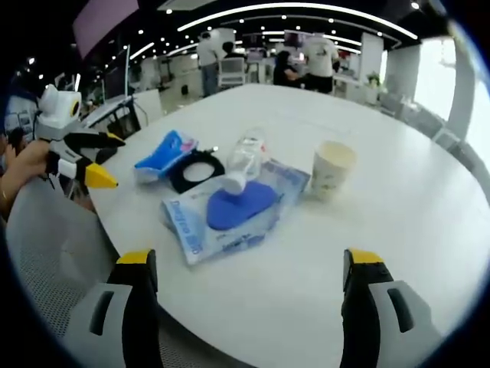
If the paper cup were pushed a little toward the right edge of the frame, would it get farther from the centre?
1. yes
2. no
1.
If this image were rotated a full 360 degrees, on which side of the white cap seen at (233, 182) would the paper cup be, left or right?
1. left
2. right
2.
